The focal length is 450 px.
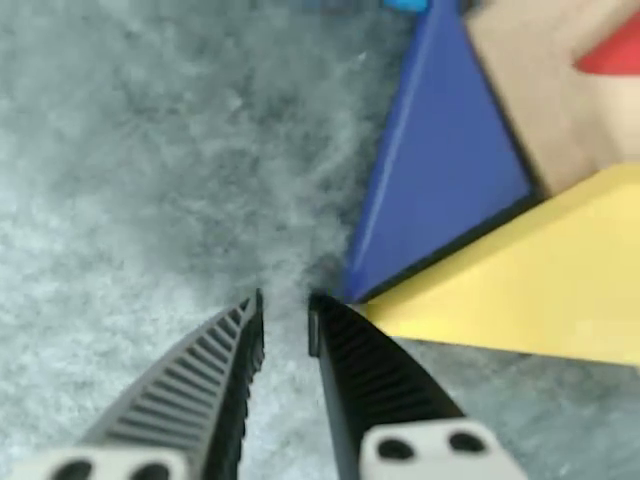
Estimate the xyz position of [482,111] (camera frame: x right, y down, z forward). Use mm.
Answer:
(35, -28, 97)

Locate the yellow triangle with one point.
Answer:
[521,301]

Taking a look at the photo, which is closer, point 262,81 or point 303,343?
point 262,81

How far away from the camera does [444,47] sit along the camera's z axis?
9.1 centimetres

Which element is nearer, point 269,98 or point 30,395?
point 269,98

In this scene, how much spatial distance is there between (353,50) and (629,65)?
55mm

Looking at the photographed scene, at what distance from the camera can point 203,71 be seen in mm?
90

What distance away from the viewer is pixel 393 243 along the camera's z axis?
0.109 meters

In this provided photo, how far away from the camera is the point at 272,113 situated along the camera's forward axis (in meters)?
0.094

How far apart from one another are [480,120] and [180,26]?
0.064 meters

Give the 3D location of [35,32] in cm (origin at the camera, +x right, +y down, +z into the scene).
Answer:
(-5.3, -3.9, 8.5)

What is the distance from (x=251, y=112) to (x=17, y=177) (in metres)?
0.052

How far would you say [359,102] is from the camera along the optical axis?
95mm

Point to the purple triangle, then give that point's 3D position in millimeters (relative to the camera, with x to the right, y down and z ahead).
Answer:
(439, 170), at (27, -16, 102)

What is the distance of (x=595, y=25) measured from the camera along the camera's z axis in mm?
89

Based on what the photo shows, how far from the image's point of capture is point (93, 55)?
0.087 meters

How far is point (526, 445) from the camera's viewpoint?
0.150 metres

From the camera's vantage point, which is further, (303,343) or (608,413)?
(608,413)

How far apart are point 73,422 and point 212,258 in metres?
0.067
